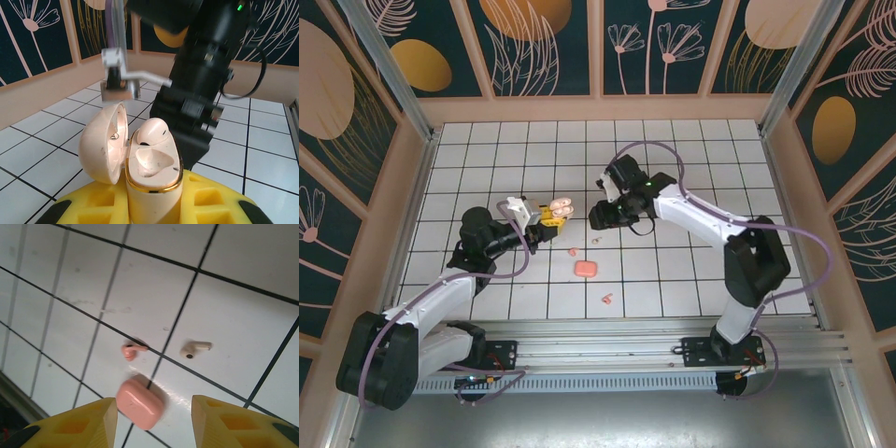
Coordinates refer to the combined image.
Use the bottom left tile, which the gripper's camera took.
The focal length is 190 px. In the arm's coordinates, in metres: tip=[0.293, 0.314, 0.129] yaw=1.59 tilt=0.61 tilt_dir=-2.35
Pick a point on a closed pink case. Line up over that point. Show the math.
Closed pink case: pixel (138, 402)
Going straight down, the gripper lands at: (200, 365)
Offset right in the image ~ -0.067 m
Offset up in the image ~ -0.044 m
Image right, in the arm's axes = (cos(yaw), sin(yaw)) = (cos(1.59), sin(1.59)) = (-0.019, 1.000)
Image up, in the arm's axes = (-sin(yaw), cos(yaw)) = (-1.000, -0.019)
Move = offset right * image right + offset up * image up = -0.067 * (-0.019, 1.000) + (-0.044) * (-1.000, -0.019) = (0.045, -0.066) m
New position = tip + move = (0.293, 0.314) + (0.045, -0.066) = (0.338, 0.248) m
Distance to move = sqrt(0.045**2 + (-0.066)**2) = 0.080 m
Lined up before moving (within 0.02 m)? 0.080 >= 0.02, so no
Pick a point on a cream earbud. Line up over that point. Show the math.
Cream earbud: pixel (196, 349)
Going straight down, the gripper lands at: (200, 365)
Offset right in the image ~ -0.005 m
Offset up in the image ~ 0.017 m
Image right, in the arm's axes = (cos(yaw), sin(yaw)) = (cos(1.59), sin(1.59)) = (-0.019, 1.000)
Image up, in the arm's axes = (-sin(yaw), cos(yaw)) = (-1.000, -0.019)
Move = offset right * image right + offset up * image up = -0.005 * (-0.019, 1.000) + 0.017 * (-1.000, -0.019) = (-0.017, -0.005) m
New position = tip + move = (0.293, 0.314) + (-0.017, -0.005) = (0.276, 0.309) m
Distance to move = sqrt((-0.017)**2 + (-0.005)**2) = 0.018 m
Lined up before moving (within 0.02 m)? 0.018 < 0.02, so yes
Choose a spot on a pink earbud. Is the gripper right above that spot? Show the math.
Pink earbud: pixel (132, 350)
Going straight down, the gripper lands at: (200, 365)
Offset right in the image ~ -0.077 m
Offset up in the image ~ 0.015 m
Image right, in the arm's axes = (cos(yaw), sin(yaw)) = (cos(1.59), sin(1.59)) = (-0.019, 1.000)
Image up, in the arm's axes = (-sin(yaw), cos(yaw)) = (-1.000, -0.019)
Move = offset right * image right + offset up * image up = -0.077 * (-0.019, 1.000) + 0.015 * (-1.000, -0.019) = (-0.014, -0.077) m
New position = tip + move = (0.293, 0.314) + (-0.014, -0.077) = (0.279, 0.237) m
Distance to move = sqrt((-0.014)**2 + (-0.077)**2) = 0.078 m
Lined up (within 0.02 m)? 0.078 >= 0.02, so no
